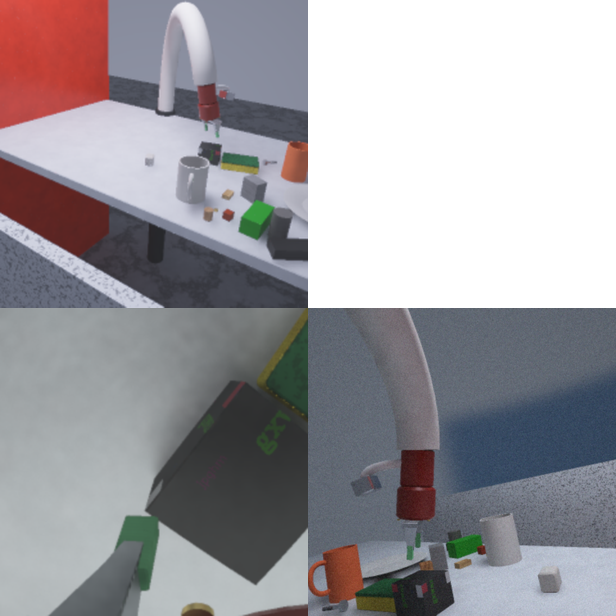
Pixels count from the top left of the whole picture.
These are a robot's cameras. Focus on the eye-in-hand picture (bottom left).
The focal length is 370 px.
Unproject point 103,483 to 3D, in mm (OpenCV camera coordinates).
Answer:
(-28, 12, 198)

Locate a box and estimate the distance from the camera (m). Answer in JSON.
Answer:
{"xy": [245, 483], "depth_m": 0.140}

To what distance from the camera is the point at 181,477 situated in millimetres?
142

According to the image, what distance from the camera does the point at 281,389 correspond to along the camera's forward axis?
0.491 ft

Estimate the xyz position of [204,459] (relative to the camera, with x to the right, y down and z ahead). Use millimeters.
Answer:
(20, -1, 139)

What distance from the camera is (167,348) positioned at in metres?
0.178

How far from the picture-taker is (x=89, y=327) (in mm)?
179

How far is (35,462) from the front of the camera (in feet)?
0.651

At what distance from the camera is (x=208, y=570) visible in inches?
8.06

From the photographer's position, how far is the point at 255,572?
5.86 inches

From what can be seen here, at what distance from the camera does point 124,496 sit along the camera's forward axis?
0.198 m
